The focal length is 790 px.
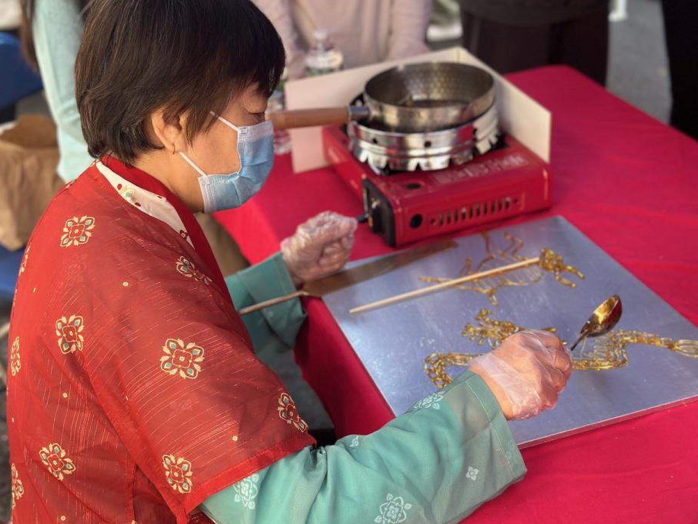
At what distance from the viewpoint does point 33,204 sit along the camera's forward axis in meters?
2.00

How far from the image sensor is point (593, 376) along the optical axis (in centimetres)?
102

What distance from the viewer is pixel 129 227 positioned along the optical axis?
91 centimetres

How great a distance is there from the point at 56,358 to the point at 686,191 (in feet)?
3.65

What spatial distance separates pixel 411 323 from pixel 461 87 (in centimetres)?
63

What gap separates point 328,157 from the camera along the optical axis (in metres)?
1.65

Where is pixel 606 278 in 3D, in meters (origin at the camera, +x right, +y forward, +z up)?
(0.39, 1.21, -0.03)

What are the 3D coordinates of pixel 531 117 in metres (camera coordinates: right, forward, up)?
(0.34, 1.47, 0.27)

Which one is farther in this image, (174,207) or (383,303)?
(383,303)

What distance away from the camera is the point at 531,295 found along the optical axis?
1195 millimetres

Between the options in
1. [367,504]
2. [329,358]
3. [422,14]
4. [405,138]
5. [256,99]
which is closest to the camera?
[367,504]

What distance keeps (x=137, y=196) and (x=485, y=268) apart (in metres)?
0.58

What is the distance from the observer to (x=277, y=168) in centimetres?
168

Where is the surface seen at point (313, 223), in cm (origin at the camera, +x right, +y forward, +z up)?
(-6, 132, 6)

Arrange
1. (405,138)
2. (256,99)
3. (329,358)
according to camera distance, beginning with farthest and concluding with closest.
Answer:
(405,138) > (329,358) > (256,99)

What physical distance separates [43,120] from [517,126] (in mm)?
1265

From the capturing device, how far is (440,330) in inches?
44.8

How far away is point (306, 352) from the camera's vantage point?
1.30m

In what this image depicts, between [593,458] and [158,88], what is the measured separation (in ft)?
2.11

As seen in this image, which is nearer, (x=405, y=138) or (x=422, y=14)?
(x=405, y=138)

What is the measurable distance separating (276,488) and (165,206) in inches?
15.0

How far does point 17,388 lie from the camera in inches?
36.9
